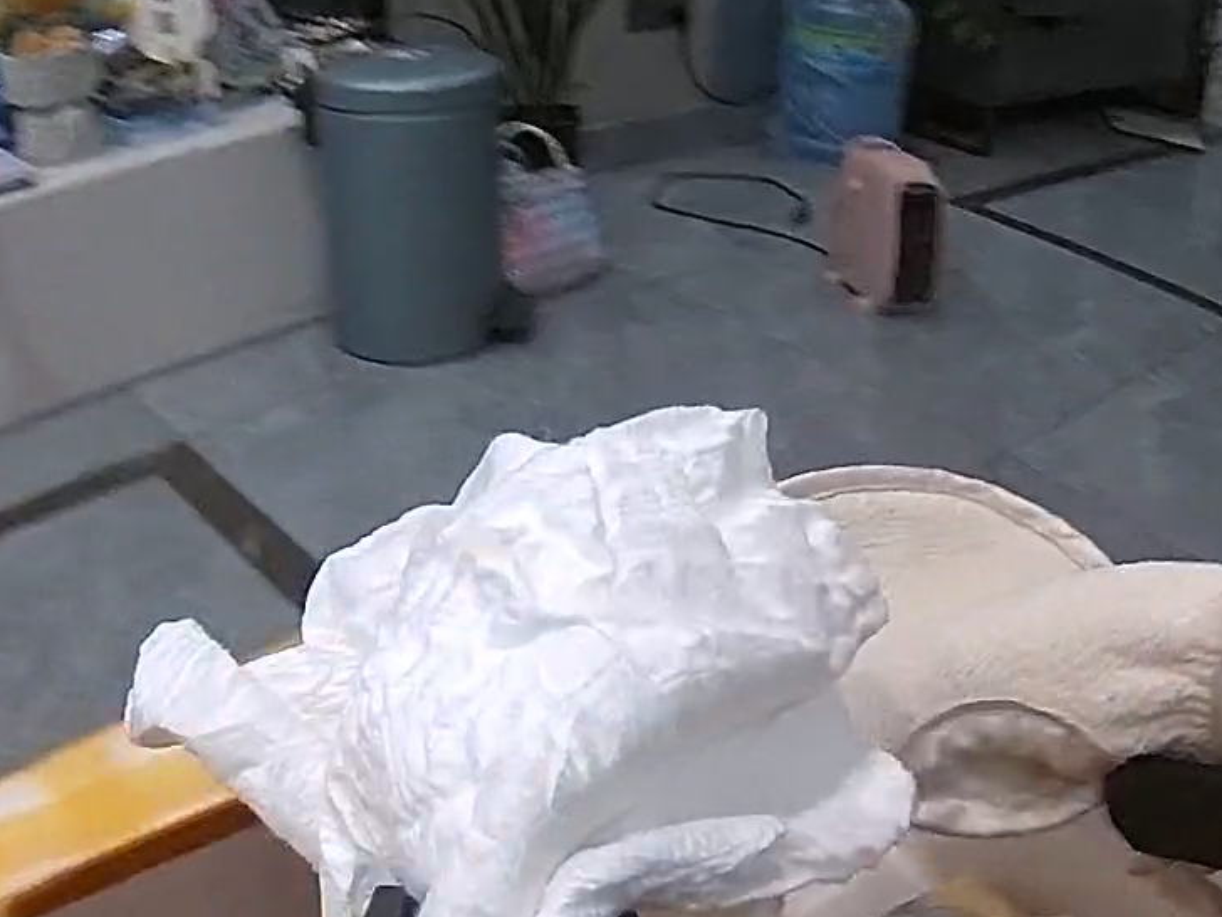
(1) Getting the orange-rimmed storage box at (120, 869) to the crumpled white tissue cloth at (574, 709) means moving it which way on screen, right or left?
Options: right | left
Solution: right
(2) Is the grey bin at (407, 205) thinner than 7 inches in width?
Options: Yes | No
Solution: No
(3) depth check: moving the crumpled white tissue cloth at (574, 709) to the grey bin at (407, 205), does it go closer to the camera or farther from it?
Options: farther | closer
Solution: farther
